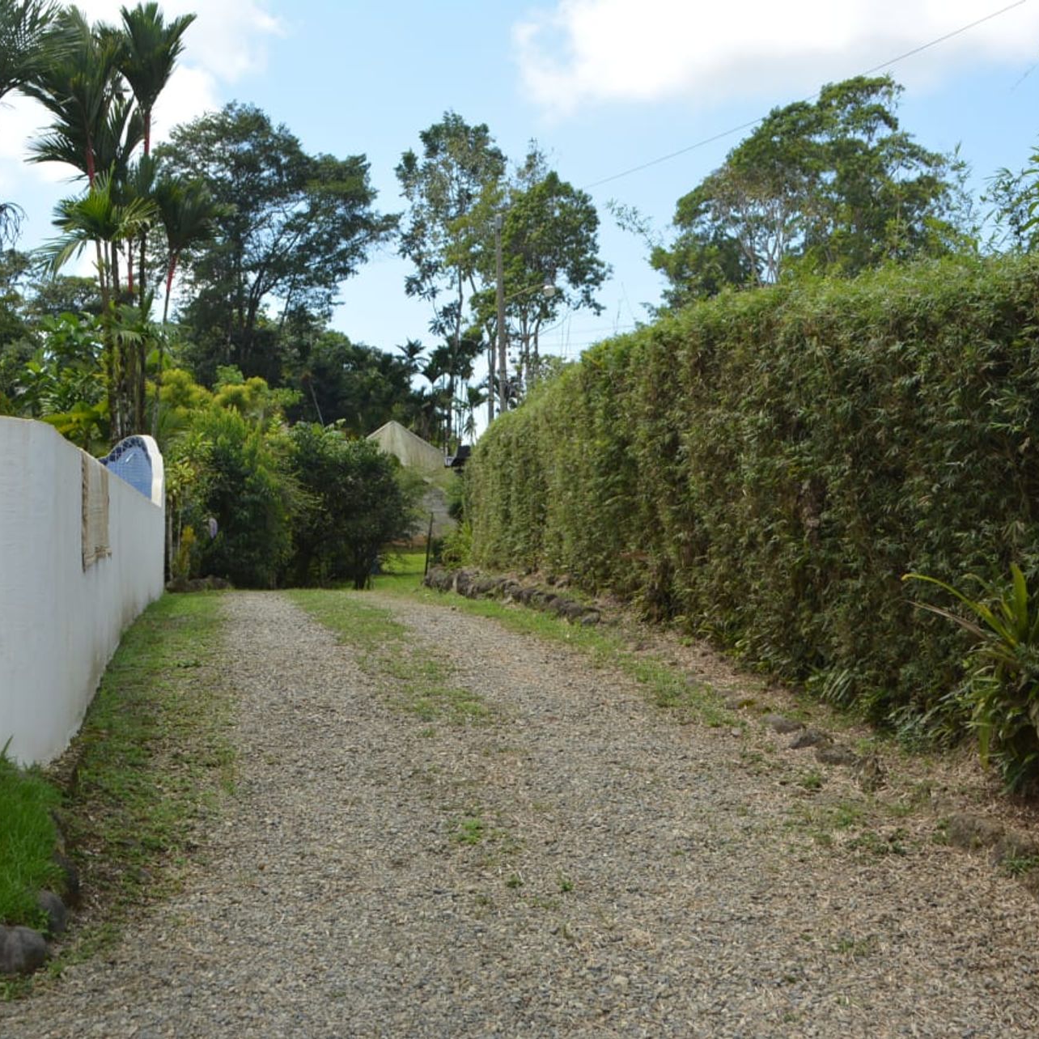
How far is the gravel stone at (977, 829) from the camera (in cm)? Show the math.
Endpoints: (942, 823), (998, 840)
True size ≈ 23.1 cm
Size in the image = √((998 - 942)² + (840 - 823)²) = 59 px
Focal length ≈ 1100 px
Distance from the camera = focal length × true size / size in the image = 1100 × 23.1 / 59 = 430.7 cm
